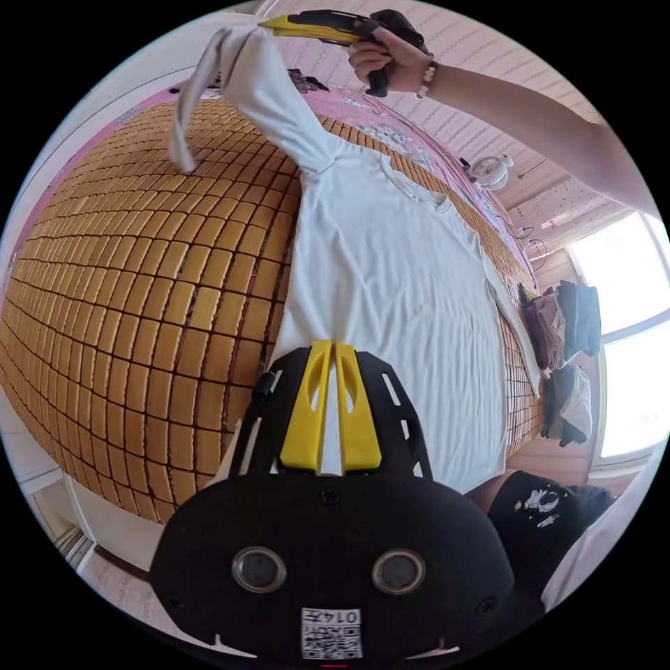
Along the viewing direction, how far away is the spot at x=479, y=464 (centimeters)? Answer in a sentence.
Looking through the camera, the spot at x=479, y=464 is about 28.0 centimeters away.
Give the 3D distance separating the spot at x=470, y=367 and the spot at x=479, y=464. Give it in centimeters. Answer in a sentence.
The spot at x=479, y=464 lies at a distance from the spot at x=470, y=367 of about 20.0 centimeters.
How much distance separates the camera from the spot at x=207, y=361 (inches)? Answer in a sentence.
The spot at x=207, y=361 has a depth from the camera of 6.1 inches.
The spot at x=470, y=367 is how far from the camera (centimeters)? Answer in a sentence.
The range from the camera to the spot at x=470, y=367 is 30.8 centimeters.
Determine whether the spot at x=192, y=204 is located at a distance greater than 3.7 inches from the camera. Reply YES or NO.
YES.
